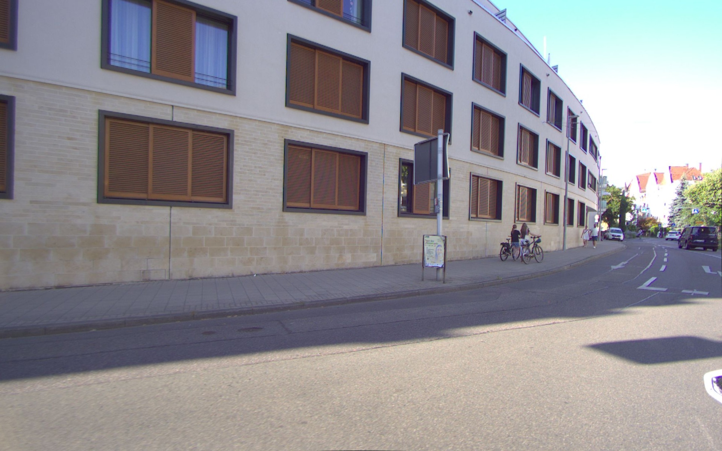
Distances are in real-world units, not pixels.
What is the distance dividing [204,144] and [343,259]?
5.36m

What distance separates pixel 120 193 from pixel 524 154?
63.7 feet

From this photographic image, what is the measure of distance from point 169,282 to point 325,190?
5.33 m

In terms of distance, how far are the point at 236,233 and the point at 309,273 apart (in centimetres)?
229

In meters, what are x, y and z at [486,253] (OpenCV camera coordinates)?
(5.78, 1.17, 17.46)

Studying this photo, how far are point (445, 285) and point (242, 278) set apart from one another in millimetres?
5144

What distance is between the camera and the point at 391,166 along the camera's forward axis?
13369 mm

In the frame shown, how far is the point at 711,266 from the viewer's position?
48.0 ft

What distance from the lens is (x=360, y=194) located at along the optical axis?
12.6 m

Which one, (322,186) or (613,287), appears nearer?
(613,287)

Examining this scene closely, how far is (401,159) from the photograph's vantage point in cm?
1423

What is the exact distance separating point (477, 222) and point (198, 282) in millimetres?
12610

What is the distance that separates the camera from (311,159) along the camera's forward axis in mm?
11700

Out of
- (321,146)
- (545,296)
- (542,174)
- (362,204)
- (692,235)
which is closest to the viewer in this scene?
(545,296)

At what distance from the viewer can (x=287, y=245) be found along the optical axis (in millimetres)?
11122

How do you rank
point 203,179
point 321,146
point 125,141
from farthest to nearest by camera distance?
point 321,146, point 203,179, point 125,141

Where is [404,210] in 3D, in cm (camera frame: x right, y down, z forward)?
(151, -63, 1382)

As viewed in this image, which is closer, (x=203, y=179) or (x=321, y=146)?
(x=203, y=179)

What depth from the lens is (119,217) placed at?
8799 mm

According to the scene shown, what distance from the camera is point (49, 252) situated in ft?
26.7

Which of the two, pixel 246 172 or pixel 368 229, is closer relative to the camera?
pixel 246 172

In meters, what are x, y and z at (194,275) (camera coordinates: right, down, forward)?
(-4.29, 1.15, 9.39)

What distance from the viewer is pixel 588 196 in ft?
116
